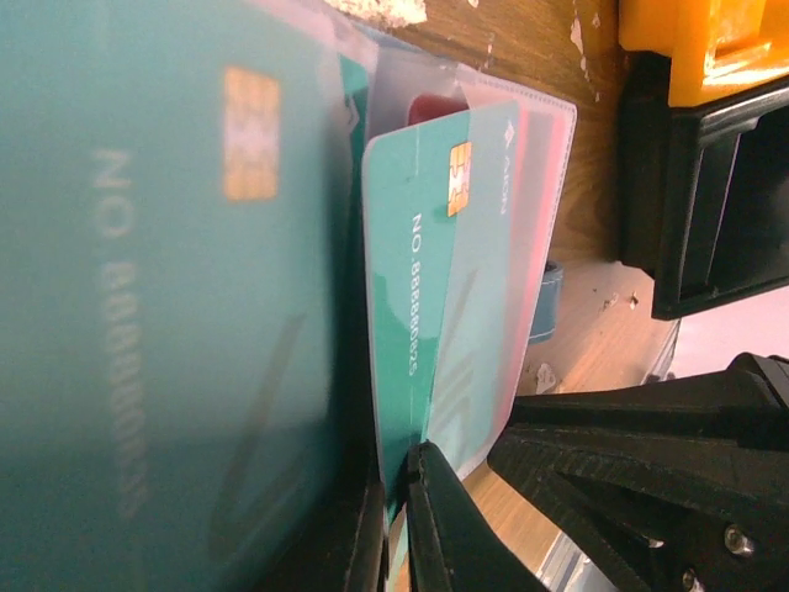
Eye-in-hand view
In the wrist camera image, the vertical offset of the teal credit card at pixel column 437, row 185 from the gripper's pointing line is 55 mm up.
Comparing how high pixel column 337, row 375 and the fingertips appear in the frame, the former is higher.
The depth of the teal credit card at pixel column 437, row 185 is 80 mm.
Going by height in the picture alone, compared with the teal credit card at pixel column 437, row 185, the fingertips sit lower.
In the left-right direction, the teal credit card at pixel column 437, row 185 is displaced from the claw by 7 mm to the right.
